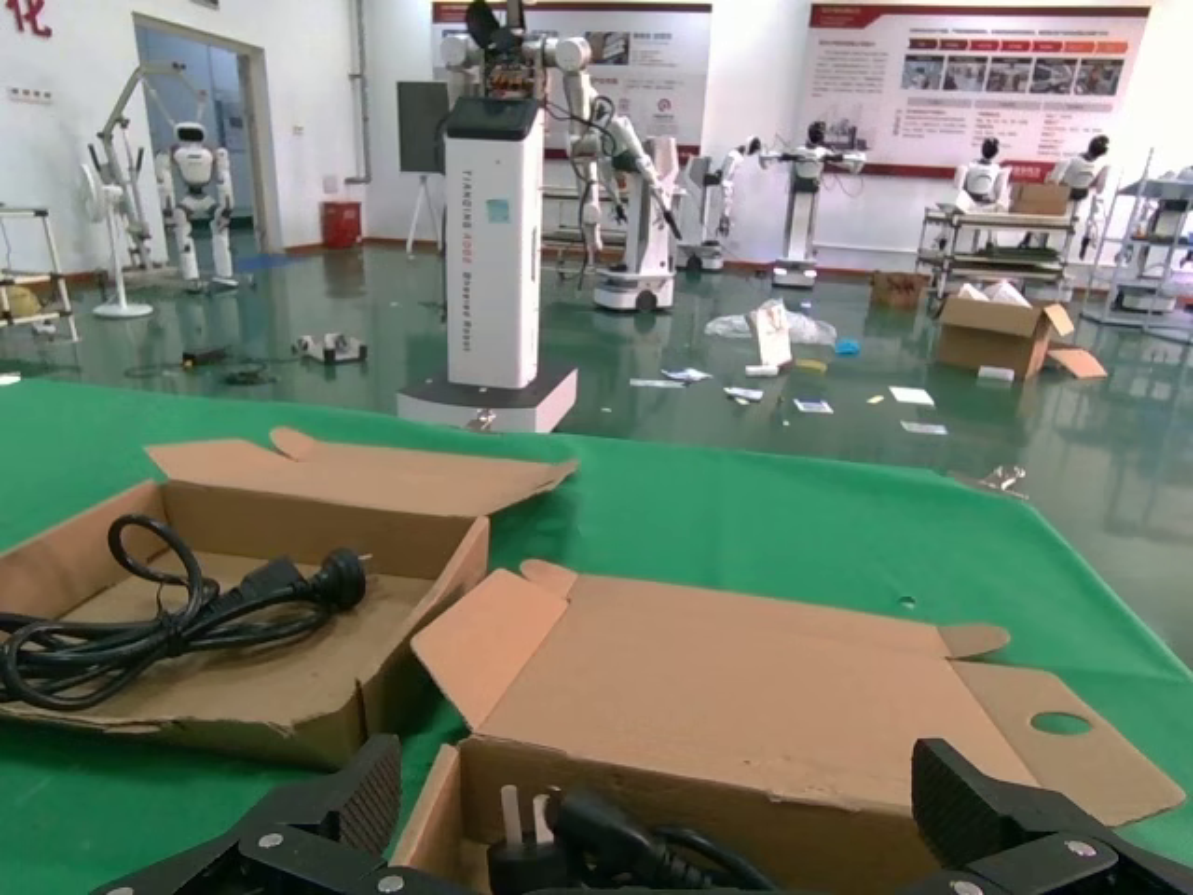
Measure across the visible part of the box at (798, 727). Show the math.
Real size ≈ 29.8 cm
Edges: (471, 726), (1114, 729)
Size in the image = √((1114 − 471)² + (729 − 726)²) = 643 px
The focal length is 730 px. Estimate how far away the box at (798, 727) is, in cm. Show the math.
Depth = focal length × real size ÷ size in the image = 730 × 29.8 ÷ 643 = 33.8 cm
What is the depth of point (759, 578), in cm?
52.3
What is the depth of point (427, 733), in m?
0.364
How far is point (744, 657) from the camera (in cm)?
39.3
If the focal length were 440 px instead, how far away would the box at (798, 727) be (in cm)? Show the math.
Depth = focal length × real size ÷ size in the image = 440 × 29.8 ÷ 643 = 20.4 cm
